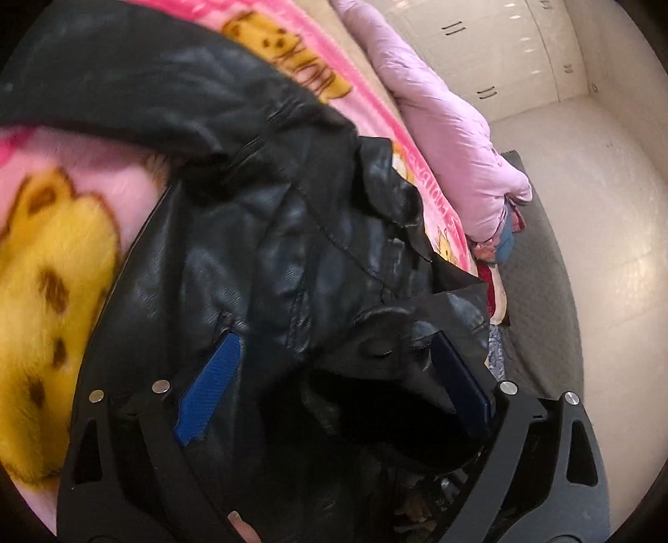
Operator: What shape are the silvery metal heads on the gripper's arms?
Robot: Round
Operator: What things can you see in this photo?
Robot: A black leather-look jacket, a pink blanket with yellow animal pictures, a puffy lilac-pink cover, white cabinets, a pale floor and part of a gripper.
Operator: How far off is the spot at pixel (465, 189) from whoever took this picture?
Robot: 0.798 m
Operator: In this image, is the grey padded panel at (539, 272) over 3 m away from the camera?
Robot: No
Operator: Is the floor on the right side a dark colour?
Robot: No, it's pale
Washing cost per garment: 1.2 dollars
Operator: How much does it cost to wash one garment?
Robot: It costs 1.2 dollars to wash one garment.
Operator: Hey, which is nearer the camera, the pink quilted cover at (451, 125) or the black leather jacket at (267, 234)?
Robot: The black leather jacket
